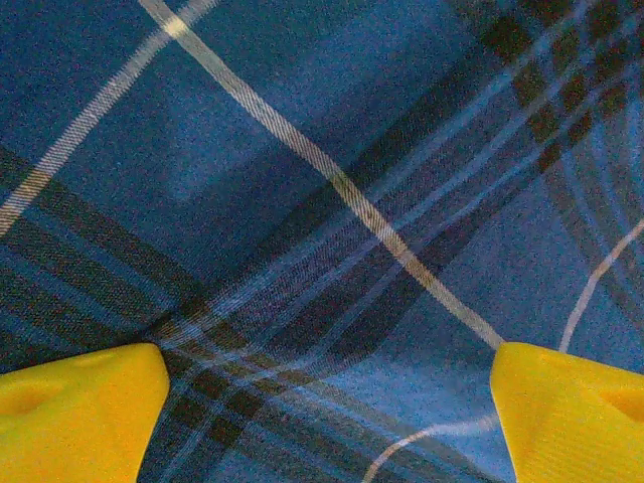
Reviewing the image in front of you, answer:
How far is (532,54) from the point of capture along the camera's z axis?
0.298ft

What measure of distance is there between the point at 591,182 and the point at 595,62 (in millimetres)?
32

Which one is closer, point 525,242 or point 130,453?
point 130,453

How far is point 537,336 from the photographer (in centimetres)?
11.8

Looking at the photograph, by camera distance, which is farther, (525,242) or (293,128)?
(525,242)

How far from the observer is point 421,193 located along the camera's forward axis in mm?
92

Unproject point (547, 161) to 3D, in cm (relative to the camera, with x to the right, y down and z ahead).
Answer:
(6.1, -2.1, 10.4)

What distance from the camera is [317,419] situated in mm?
106

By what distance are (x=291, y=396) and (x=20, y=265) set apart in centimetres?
6.7

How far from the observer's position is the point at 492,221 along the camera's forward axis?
10.6 centimetres

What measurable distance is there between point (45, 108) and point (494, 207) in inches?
4.04

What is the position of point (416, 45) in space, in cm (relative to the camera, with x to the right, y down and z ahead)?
(2.0, -4.1, 8.4)

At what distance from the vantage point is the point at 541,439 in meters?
0.075

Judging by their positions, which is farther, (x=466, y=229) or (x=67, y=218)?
(x=466, y=229)

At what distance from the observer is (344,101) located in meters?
0.083

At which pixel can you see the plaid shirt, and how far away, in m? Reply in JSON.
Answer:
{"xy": [322, 201], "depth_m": 0.089}

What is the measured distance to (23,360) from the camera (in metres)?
0.079

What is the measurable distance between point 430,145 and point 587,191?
0.057 m
